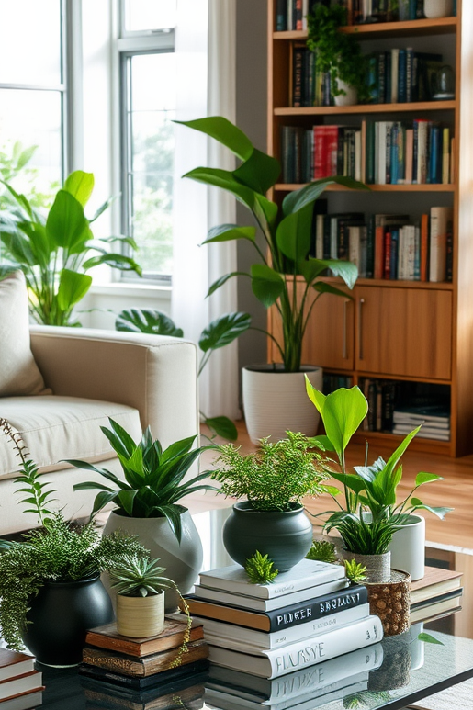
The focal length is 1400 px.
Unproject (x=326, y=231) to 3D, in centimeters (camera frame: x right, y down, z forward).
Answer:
(40, -55, 627)

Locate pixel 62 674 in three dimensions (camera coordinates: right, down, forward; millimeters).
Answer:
(-286, 527, 2289)

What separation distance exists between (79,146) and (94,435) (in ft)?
10.1

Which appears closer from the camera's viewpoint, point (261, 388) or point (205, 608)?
point (205, 608)

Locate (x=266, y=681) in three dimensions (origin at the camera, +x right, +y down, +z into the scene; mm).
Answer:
(49, 525, 2250)

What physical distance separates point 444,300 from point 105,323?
2.23 meters

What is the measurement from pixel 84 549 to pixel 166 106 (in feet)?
16.7

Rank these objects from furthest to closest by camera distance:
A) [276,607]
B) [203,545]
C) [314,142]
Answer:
[314,142] → [203,545] → [276,607]

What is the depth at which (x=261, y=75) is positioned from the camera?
22.5 feet

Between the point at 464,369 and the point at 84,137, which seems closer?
the point at 464,369

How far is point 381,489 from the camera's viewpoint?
266 cm

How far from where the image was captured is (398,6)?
5955 mm

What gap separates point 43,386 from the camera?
15.5 feet

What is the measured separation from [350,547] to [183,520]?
1.07 feet

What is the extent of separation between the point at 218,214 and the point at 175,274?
1.18ft

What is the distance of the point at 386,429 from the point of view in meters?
6.18

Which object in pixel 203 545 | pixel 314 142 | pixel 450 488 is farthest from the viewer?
pixel 314 142

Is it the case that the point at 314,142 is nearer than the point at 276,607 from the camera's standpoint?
No

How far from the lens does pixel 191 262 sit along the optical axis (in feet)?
22.1

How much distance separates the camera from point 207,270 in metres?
6.70

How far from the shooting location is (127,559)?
224cm

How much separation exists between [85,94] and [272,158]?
1540 mm

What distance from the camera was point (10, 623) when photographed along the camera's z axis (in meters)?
2.30
